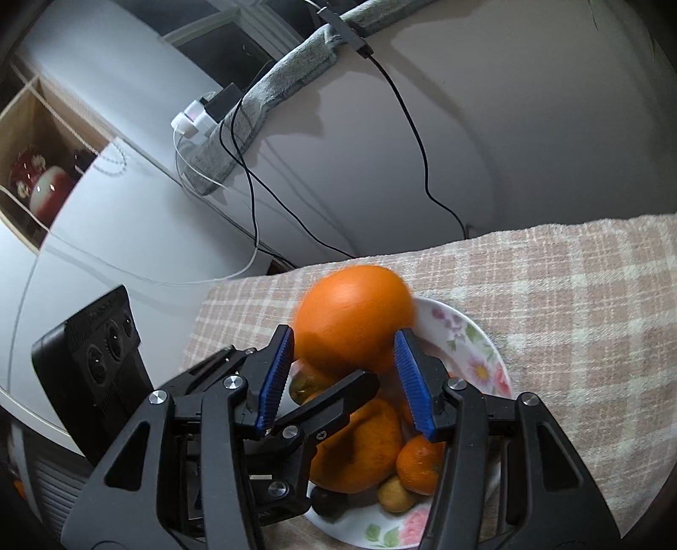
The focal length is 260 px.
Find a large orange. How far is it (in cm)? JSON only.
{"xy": [346, 321], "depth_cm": 11.3}
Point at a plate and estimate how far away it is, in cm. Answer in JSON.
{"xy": [449, 336], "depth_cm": 14.2}
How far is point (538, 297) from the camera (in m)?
0.136
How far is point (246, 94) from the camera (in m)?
0.268
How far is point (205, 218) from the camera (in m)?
0.531
